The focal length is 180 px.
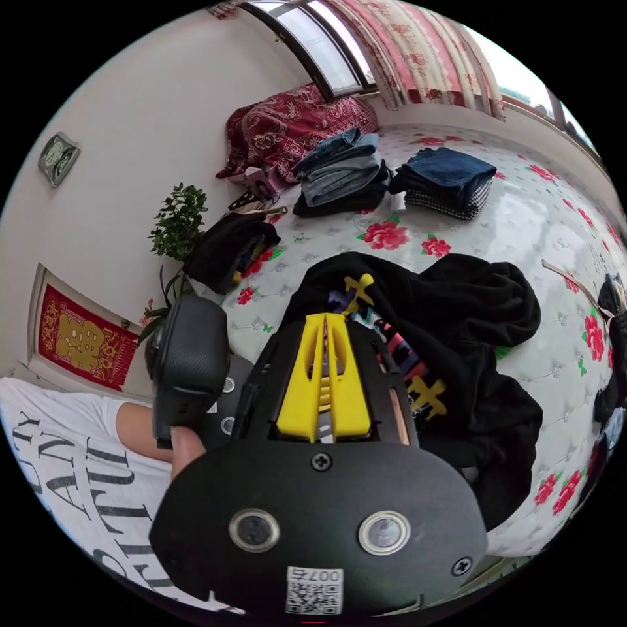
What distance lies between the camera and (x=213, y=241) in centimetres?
71.5

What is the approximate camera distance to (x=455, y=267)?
16.64 inches

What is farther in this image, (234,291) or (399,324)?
(234,291)

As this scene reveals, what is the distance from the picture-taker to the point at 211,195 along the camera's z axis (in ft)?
4.092

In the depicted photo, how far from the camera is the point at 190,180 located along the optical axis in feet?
3.447

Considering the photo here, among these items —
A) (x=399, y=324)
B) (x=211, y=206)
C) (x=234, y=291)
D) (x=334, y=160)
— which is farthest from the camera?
(x=211, y=206)

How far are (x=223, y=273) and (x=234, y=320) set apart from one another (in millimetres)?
231

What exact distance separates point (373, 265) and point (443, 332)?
0.253 m

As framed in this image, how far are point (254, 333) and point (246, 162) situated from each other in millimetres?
1509

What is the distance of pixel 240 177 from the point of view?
1247mm

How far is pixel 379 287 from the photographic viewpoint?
1.474 feet

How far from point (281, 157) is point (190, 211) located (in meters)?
0.755

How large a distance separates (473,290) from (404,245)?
30.0 centimetres

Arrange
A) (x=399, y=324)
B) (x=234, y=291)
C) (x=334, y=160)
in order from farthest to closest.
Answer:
1. (x=234, y=291)
2. (x=334, y=160)
3. (x=399, y=324)

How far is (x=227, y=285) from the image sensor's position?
82.1 cm

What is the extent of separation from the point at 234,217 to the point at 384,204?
2.373 ft

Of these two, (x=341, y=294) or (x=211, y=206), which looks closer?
(x=341, y=294)

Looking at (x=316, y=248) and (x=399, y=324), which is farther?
(x=316, y=248)

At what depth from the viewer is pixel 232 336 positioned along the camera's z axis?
2.335 ft

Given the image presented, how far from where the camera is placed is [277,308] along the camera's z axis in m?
0.678

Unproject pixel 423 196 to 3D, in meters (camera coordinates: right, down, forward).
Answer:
(0.444, -0.483, 0.548)

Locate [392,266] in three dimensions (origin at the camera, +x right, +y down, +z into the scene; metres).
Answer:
(0.216, -0.142, 0.450)

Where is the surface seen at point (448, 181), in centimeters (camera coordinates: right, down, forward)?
(46.6, -46.8, 40.7)
